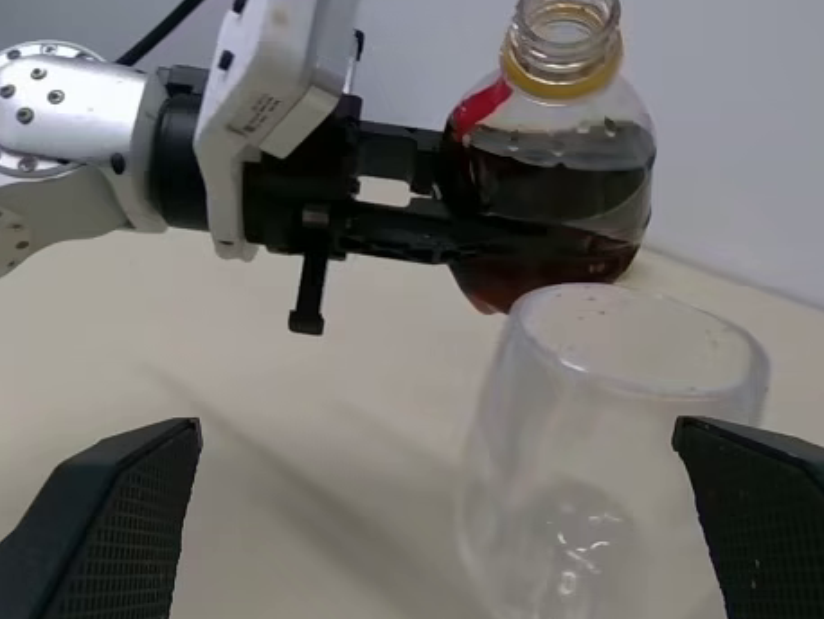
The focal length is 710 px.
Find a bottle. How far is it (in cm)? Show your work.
Position in the image: (547, 146)
Edges: (440, 159), (648, 118)
Size in the image = √((648 - 440)² + (159 - 118)²) = 212 px
True size ≈ 6.6 cm
Distance from the camera = focal length × true size / size in the image = 710 × 6.6 / 212 = 22.1 cm
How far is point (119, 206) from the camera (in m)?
0.259
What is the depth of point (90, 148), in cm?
23.8
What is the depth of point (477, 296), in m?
0.272
